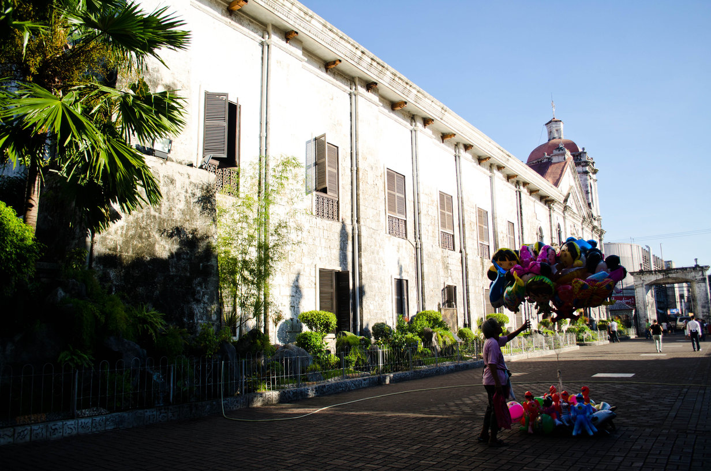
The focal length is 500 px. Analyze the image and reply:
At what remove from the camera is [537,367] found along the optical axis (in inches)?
596

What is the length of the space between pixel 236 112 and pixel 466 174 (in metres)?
14.3

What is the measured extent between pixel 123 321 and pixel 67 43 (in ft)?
16.9

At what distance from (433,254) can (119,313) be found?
47.3ft

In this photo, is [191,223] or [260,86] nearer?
[191,223]

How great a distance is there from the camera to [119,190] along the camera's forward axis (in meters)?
7.13

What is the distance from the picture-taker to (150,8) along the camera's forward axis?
36.2ft

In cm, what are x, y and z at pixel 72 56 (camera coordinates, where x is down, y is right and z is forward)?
(-274, -433, 761)

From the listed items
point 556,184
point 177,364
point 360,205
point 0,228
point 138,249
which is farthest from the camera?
point 556,184

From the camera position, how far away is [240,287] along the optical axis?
1184 cm

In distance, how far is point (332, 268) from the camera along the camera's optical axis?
1538 centimetres

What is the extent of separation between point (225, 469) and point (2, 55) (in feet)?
21.1

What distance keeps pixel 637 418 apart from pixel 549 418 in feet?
5.45

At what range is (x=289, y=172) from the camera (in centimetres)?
1378

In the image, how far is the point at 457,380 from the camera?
12539 millimetres

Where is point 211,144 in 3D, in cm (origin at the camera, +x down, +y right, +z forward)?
(-221, -351, 1211)

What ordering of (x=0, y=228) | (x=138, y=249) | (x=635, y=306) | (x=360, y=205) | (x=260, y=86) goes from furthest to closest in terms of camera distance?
1. (x=635, y=306)
2. (x=360, y=205)
3. (x=260, y=86)
4. (x=138, y=249)
5. (x=0, y=228)

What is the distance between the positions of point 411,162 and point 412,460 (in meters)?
16.2

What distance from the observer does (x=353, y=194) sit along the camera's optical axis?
16656 mm

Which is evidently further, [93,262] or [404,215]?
[404,215]

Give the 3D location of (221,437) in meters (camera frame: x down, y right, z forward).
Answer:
(2.59, -1.71, 6.36)

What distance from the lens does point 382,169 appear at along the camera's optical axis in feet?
60.0

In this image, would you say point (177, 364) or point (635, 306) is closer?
point (177, 364)
